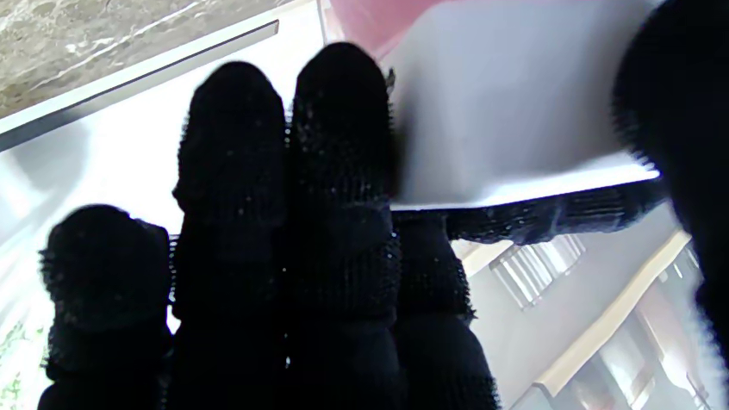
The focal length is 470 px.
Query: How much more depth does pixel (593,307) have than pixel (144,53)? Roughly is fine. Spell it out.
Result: thirty-one centimetres
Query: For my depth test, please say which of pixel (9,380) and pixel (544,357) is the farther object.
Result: pixel (544,357)
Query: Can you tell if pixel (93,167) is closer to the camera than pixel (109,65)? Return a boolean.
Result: false
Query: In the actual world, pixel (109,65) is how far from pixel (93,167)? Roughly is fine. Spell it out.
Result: fifteen centimetres
